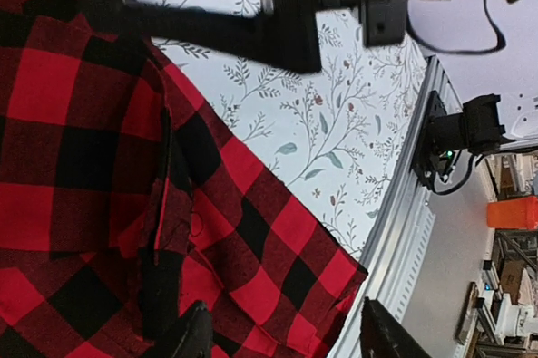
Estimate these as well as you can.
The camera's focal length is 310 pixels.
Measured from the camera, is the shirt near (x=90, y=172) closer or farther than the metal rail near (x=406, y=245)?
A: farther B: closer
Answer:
B
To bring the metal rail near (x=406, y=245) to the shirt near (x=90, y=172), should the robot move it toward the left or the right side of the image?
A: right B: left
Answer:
B
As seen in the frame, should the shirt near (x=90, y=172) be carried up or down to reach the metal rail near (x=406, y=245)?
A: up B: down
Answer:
B
